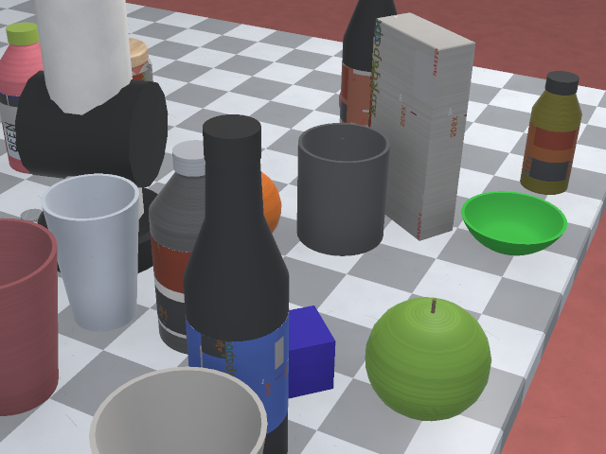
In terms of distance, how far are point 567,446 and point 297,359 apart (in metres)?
0.97

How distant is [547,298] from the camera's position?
0.71 meters

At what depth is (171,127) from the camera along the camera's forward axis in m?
0.99

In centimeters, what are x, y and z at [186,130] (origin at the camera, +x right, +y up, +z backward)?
(-13.2, 11.0, -98.1)

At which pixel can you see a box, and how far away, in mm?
[420,117], 735 mm

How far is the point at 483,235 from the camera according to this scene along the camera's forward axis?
745 mm

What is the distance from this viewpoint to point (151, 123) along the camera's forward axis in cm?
70.3

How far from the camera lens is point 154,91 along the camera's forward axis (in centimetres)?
70.3

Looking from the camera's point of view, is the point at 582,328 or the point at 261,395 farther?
the point at 582,328

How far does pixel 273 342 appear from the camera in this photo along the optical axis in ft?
1.60

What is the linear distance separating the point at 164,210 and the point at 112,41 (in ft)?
0.48

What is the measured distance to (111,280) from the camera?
2.101ft

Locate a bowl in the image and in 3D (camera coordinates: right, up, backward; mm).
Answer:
(513,221), at (196, 5, -806)

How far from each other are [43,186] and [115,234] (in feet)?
0.91

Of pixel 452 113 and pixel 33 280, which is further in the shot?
pixel 452 113

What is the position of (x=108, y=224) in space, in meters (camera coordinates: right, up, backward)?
(-0.137, 0.002, -0.611)

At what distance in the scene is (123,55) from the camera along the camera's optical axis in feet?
2.19

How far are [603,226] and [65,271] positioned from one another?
163.6 centimetres
